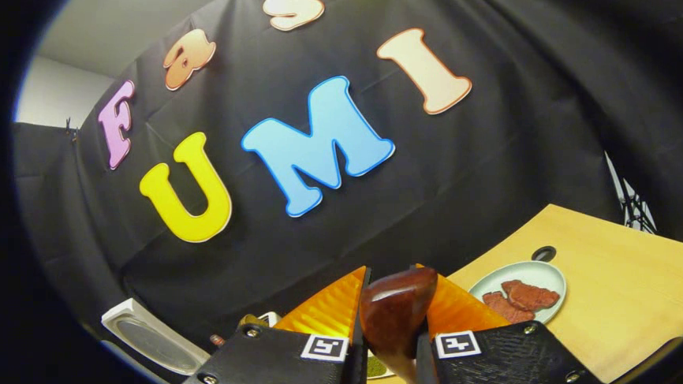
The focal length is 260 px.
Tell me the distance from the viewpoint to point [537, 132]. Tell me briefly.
The z-distance from the camera to point [537, 132] is 575 millimeters.
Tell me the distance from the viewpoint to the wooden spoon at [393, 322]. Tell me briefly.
The z-distance from the camera to the wooden spoon at [393, 322] is 80 millimeters.
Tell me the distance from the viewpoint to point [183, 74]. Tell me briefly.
The z-distance from the camera to point [183, 74] is 658 millimeters.
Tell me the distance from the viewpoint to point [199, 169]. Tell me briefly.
The z-distance from the camera to point [199, 169] is 682 millimeters.
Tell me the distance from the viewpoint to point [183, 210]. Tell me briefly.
The z-distance from the camera to point [183, 210] is 699 millimeters.
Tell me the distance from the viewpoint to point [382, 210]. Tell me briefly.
The z-distance from the camera to point [382, 210] is 667 millimeters.
